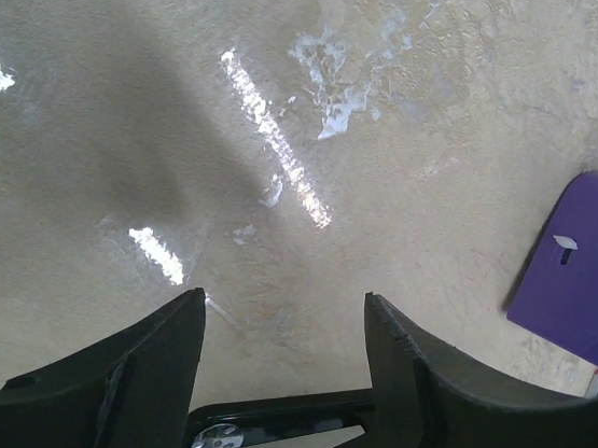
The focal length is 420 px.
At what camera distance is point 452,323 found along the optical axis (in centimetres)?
26.9

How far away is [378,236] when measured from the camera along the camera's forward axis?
8.48 inches

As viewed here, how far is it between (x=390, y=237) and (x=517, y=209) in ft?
0.286

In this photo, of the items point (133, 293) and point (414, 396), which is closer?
point (414, 396)

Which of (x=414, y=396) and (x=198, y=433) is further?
(x=198, y=433)

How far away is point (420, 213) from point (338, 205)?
1.96 inches

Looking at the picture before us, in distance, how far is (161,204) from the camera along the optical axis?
0.554 feet

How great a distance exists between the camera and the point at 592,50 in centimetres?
21.3

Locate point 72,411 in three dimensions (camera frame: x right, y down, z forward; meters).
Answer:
(-0.034, 0.028, 0.062)

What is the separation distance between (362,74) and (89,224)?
0.125 metres

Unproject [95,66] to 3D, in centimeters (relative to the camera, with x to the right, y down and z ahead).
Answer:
(-6.8, -5.3, 14.1)

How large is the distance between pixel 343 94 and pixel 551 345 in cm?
28.1

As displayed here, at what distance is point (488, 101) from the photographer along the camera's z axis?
20.4 cm

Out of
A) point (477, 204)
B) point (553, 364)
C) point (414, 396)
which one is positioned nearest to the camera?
point (414, 396)

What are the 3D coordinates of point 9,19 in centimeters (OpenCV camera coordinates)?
(-8.8, -6.2, 12.9)

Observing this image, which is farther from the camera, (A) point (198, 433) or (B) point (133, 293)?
(A) point (198, 433)

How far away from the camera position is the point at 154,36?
14.4cm

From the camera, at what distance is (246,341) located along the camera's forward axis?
214mm

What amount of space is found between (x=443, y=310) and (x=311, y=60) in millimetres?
174

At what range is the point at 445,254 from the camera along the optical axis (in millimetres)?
239

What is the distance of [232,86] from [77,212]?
0.075 metres

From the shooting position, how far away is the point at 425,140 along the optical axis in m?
0.200

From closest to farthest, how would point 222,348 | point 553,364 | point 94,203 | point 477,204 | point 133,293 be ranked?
point 94,203 → point 133,293 → point 222,348 → point 477,204 → point 553,364
